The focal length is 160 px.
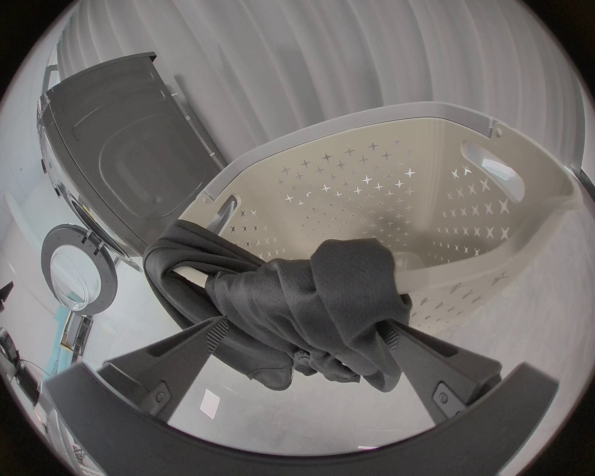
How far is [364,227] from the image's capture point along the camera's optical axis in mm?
360

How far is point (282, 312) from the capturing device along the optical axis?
8.2 centimetres

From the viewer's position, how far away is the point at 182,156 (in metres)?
0.377

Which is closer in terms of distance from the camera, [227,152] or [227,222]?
[227,222]

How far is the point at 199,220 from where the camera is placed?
0.658 feet

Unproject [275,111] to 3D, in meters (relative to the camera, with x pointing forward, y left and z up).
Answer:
(0.498, 0.082, 0.467)

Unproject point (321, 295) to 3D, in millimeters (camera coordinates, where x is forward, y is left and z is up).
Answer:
(67, -10, -25)

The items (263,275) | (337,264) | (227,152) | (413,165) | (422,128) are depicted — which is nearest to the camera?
(337,264)

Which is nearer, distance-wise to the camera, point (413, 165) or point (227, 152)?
point (413, 165)

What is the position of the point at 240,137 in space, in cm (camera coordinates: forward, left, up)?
(59.2, 24.6, 42.6)

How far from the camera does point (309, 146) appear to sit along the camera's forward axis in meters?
0.248

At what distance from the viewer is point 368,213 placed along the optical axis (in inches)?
12.93

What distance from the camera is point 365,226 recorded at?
1.169ft

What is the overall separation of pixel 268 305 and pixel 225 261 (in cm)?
7.5

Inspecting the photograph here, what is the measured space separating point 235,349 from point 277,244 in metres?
0.237

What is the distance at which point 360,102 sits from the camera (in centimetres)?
41.2

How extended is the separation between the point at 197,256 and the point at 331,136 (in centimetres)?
25.1

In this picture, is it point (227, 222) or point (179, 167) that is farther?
point (179, 167)

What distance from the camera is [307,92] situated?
43.1cm

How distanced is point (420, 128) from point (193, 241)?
0.348 meters

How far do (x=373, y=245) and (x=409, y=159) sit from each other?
24.9cm

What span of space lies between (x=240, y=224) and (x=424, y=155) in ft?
1.098

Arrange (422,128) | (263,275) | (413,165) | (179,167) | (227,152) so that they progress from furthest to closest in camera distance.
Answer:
(227,152), (179,167), (413,165), (422,128), (263,275)
